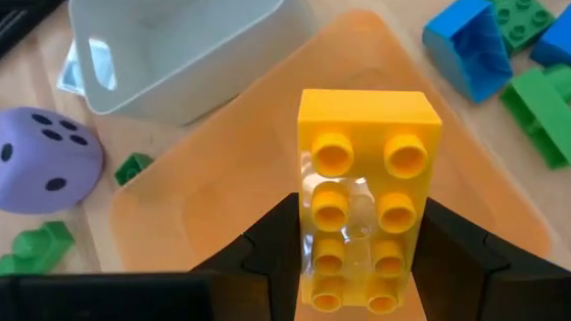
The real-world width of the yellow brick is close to 3.1 cm.
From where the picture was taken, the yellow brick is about 8.4 cm away.
